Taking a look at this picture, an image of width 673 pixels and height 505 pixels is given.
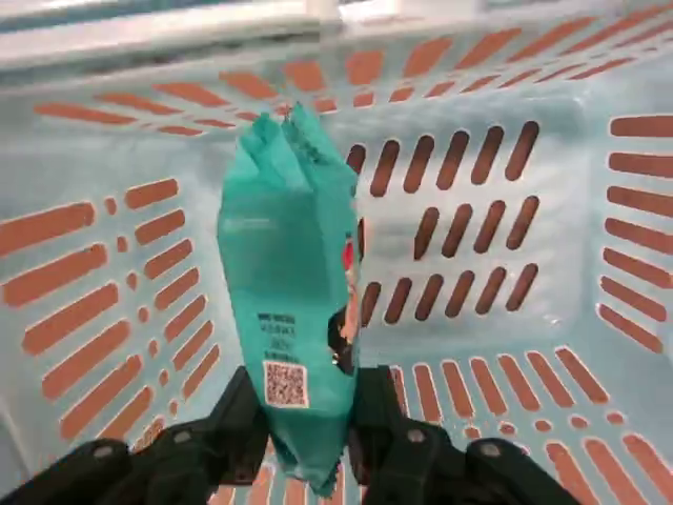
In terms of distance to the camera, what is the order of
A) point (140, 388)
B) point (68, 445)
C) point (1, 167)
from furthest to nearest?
point (140, 388) > point (68, 445) > point (1, 167)

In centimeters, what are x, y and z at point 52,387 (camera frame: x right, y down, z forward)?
(-12.1, 5.5, 16.9)

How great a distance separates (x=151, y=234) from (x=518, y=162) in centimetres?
22.5

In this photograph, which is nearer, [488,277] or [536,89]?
[536,89]

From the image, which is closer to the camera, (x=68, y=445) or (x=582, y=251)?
(x=68, y=445)

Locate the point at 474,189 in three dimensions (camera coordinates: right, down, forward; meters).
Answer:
(0.087, -0.043, 0.261)

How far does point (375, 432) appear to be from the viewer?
0.11m

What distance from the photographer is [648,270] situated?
21.6 centimetres

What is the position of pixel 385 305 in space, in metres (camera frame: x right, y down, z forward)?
(0.032, 0.035, 0.289)

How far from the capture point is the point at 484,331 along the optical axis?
292 mm

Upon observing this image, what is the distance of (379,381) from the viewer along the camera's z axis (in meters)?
0.13

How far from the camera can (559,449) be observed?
0.732ft

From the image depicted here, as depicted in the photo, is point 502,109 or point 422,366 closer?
point 502,109

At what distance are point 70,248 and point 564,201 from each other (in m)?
0.28

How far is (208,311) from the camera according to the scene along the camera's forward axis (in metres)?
0.28

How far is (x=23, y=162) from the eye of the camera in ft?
0.51

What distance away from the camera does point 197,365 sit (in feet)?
0.87

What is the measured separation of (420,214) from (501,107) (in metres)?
0.08

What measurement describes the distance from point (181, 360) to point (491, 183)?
8.82 inches

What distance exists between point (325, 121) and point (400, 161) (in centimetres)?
5.3

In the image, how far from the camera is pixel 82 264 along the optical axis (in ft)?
0.60

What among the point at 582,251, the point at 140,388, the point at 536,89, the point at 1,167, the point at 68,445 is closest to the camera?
the point at 1,167

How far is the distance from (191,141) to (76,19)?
16.4 cm
